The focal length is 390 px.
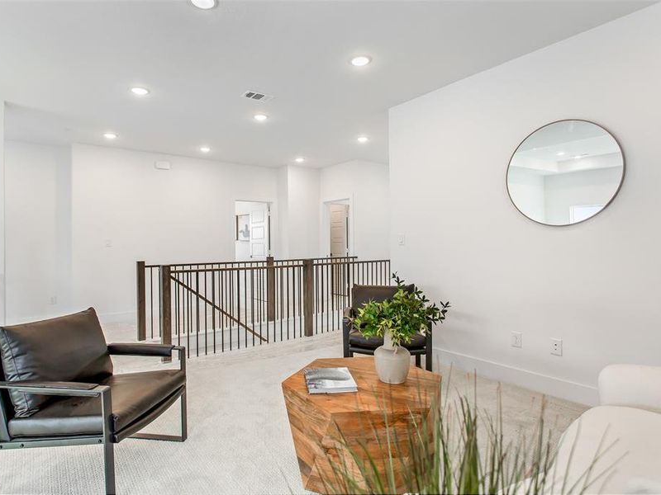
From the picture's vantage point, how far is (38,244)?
550 centimetres

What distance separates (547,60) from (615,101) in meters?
0.60

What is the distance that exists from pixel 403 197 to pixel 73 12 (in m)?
3.04

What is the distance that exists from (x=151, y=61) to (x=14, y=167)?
151 inches

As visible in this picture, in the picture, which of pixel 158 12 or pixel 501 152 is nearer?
pixel 158 12

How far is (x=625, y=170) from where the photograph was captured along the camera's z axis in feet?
8.50

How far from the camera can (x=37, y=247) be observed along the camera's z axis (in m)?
5.50

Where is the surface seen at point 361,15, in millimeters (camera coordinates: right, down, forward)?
(196, -1486, 2483)

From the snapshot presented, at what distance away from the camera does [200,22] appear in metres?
2.52

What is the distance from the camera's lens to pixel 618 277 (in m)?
2.64

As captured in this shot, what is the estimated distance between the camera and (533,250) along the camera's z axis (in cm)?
304

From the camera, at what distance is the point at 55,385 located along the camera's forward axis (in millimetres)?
1639

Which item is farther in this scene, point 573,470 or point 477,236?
point 477,236

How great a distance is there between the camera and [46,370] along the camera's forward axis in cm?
180

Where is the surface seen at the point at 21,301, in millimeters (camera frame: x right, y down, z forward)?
(-4427, 776, 5403)

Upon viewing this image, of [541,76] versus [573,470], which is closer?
[573,470]

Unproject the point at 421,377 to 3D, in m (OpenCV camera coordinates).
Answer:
(0.49, 0.70, 2.11)

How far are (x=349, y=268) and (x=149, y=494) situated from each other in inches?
148

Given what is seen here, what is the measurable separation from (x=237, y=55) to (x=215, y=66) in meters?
0.28

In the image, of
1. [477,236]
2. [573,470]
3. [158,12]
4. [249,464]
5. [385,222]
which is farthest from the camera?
[385,222]

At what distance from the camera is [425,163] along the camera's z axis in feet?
12.5

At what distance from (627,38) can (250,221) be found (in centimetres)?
677

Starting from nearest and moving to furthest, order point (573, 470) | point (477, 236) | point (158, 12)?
point (573, 470) → point (158, 12) → point (477, 236)
